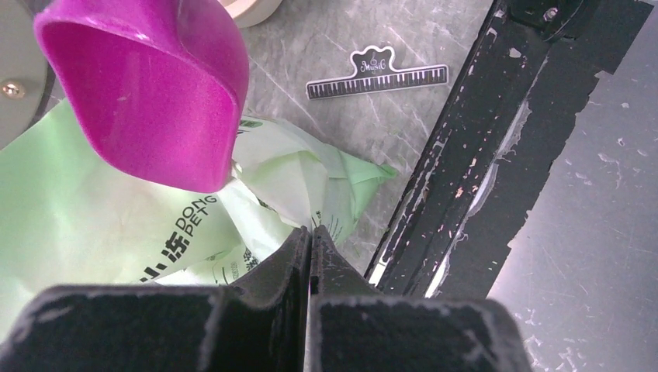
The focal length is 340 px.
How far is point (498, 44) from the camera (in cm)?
33.1
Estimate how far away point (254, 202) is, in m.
0.17
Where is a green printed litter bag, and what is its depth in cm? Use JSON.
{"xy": [102, 228], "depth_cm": 15.7}
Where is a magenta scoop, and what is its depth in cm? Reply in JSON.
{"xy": [147, 57], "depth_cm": 12.6}
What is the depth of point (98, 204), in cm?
15.6
